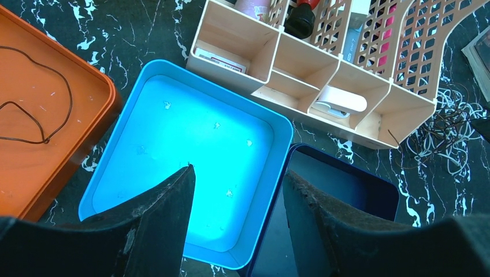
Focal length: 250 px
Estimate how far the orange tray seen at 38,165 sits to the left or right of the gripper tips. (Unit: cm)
Close to 21.4 cm to the left.

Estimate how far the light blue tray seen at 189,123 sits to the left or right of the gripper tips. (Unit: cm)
Close to 6.2 cm to the left.

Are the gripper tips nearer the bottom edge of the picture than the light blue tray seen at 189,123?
Yes.

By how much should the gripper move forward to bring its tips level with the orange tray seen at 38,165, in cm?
6.7 cm along the approach axis.

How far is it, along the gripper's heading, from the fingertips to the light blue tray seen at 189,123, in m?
0.138 m along the approach axis.

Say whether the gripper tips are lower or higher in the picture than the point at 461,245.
In the picture, the gripper tips appear higher than the point at 461,245.

